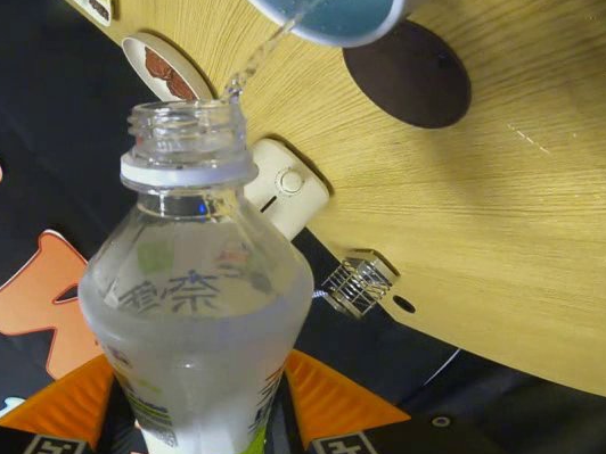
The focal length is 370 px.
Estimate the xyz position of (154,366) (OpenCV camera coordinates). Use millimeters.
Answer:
(-33, 39, 78)

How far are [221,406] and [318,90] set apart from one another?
29.2cm

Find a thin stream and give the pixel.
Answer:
(273, 41)

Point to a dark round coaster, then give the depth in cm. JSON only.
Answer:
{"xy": [408, 74], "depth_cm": 22.0}

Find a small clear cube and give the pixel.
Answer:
[357,282]

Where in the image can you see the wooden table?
[580,223]

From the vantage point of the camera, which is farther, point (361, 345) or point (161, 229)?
point (361, 345)

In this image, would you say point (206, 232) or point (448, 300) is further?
point (448, 300)

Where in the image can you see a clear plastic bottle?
(194, 315)

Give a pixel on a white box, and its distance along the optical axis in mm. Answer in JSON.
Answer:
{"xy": [287, 186], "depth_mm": 417}

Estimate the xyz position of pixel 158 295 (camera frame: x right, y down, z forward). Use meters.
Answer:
(-0.031, 0.018, 0.076)

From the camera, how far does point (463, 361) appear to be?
790 millimetres

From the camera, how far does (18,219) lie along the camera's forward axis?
0.547 m

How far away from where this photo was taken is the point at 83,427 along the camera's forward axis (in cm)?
7.7

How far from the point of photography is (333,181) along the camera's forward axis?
44.5 centimetres

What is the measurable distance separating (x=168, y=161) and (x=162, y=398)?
2.84 inches

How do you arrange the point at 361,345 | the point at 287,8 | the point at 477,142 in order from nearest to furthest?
the point at 287,8 → the point at 477,142 → the point at 361,345

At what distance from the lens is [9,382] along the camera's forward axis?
0.558 m

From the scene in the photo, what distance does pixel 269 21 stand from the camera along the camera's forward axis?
25.5 centimetres

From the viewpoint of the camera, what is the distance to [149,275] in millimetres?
78

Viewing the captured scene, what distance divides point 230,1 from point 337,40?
208mm

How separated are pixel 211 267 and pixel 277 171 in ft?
1.112

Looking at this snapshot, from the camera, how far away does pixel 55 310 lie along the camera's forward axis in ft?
1.937
